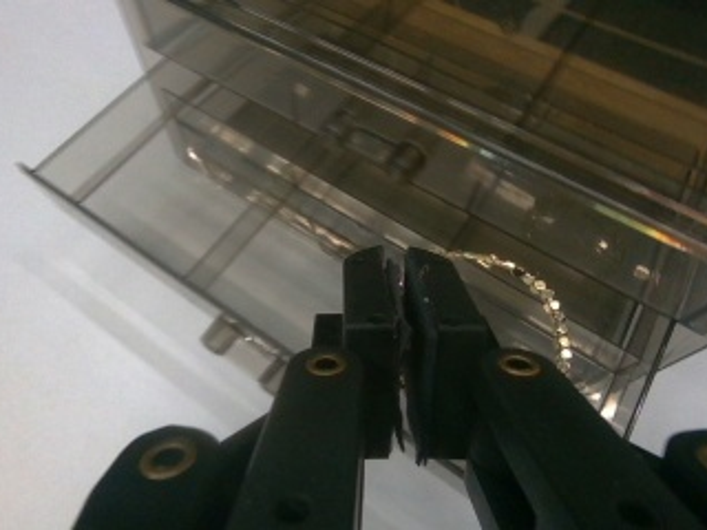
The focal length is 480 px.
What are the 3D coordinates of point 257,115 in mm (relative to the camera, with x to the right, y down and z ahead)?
(-38, -59, 190)

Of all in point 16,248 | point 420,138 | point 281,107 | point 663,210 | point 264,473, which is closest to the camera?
point 264,473

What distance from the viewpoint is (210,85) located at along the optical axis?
7.51 inches

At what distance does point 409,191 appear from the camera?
17.9 centimetres

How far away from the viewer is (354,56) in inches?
6.15

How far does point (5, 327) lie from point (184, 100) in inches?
5.10

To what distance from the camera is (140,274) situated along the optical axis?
22.7 cm

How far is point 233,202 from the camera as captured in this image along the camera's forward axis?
0.816 ft

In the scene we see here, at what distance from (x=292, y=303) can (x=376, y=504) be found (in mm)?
91

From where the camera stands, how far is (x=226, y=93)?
0.625 feet

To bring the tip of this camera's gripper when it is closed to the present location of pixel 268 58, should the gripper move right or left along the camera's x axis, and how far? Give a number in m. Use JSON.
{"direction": "left", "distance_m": 0.036}

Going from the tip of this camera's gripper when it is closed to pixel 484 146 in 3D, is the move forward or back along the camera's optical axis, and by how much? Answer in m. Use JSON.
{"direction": "forward", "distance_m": 0.028}

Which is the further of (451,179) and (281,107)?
(281,107)

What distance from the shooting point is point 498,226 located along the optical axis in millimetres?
163

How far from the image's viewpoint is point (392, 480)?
188 mm

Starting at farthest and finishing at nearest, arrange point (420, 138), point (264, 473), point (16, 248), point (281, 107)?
point (16, 248) → point (281, 107) → point (420, 138) → point (264, 473)

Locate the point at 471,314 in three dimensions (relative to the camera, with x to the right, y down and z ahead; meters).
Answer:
(0.019, 0.008, 0.079)

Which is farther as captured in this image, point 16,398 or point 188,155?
point 188,155

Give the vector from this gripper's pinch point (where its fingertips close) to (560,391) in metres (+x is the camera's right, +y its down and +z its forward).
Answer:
(0.021, 0.011, -0.047)

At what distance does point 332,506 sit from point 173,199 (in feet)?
0.749

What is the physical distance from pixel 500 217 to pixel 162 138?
199mm

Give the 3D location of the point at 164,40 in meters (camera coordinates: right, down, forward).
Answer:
(-0.074, -0.088, 0.186)

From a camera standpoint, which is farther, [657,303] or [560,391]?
[657,303]

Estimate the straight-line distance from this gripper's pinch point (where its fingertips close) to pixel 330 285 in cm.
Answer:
11.7

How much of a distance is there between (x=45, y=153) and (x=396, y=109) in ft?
0.705

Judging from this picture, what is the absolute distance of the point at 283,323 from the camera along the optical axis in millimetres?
218

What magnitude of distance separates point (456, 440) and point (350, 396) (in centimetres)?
2.5
